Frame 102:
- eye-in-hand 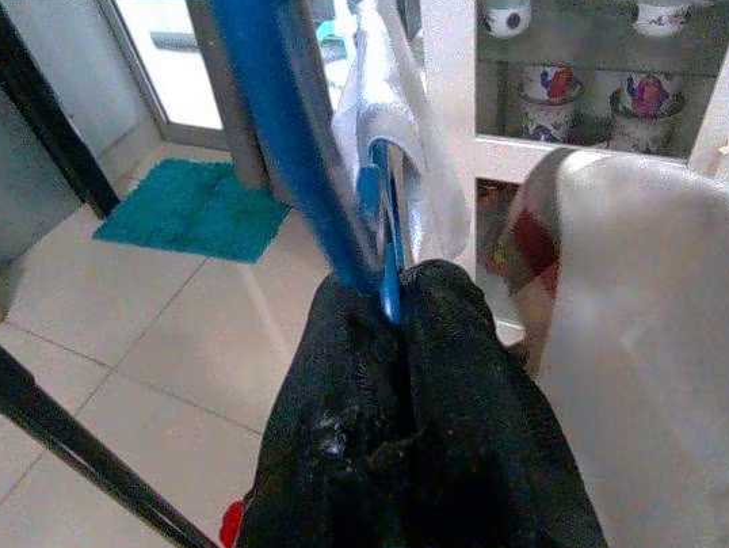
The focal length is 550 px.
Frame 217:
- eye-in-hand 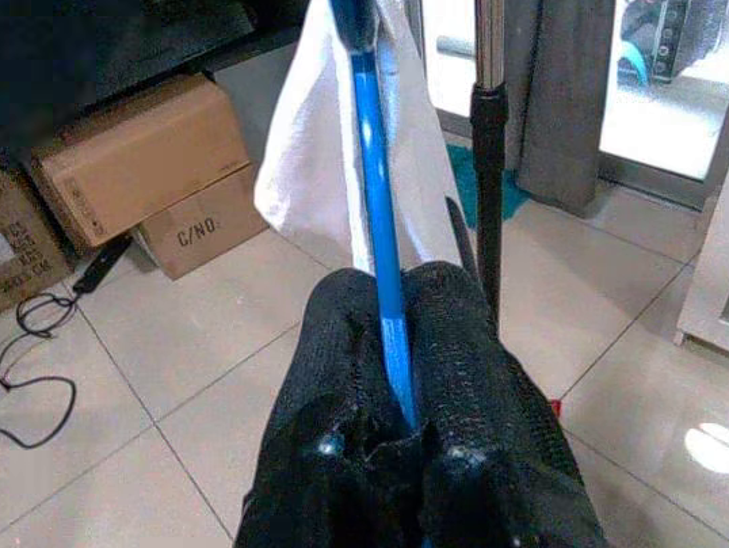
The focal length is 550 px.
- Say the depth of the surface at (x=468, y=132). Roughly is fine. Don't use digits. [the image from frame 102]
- sixty-six centimetres
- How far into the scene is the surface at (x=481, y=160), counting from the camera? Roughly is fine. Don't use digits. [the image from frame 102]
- sixty-nine centimetres
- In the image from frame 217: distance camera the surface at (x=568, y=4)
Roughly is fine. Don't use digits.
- one hundred four centimetres
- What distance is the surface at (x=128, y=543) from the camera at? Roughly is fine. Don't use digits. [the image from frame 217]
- ninety-three centimetres
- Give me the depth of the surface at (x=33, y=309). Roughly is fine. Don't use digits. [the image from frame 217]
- one hundred forty-nine centimetres
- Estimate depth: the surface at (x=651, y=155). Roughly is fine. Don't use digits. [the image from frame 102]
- sixty-two centimetres
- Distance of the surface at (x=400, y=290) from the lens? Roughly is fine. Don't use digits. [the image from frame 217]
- eight centimetres
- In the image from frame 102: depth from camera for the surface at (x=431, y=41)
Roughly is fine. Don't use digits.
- fifty-nine centimetres
